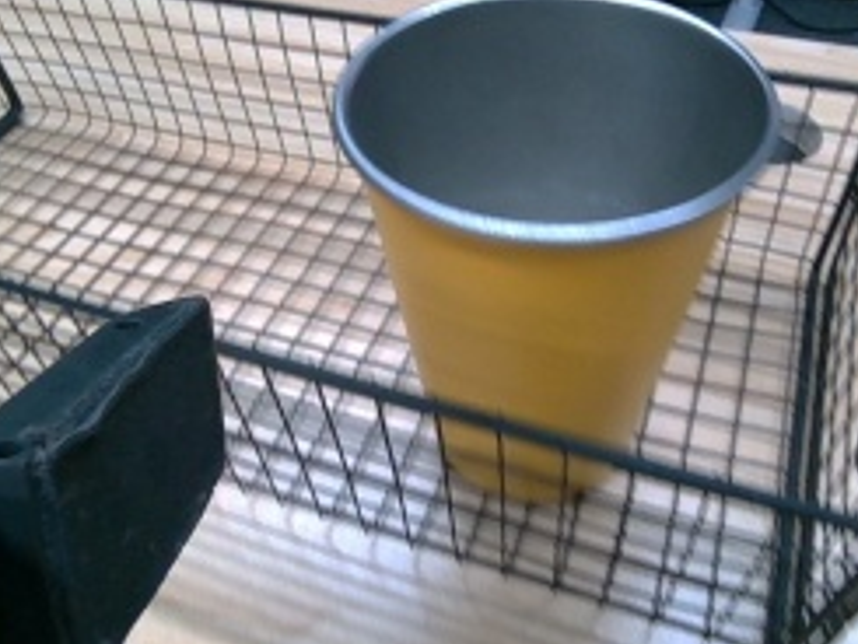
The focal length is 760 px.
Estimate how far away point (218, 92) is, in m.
0.37
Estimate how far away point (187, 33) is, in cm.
41.2
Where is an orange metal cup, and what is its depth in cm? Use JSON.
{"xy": [548, 243], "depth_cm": 12.2}
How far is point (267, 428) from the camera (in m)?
0.23
